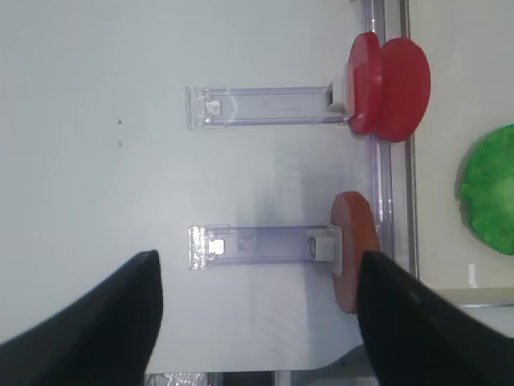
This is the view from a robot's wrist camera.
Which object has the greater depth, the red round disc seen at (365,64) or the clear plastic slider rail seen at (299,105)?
The clear plastic slider rail
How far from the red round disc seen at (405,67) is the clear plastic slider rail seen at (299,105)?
10.1 cm
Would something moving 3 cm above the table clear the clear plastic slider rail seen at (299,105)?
No
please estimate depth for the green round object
34.7 cm
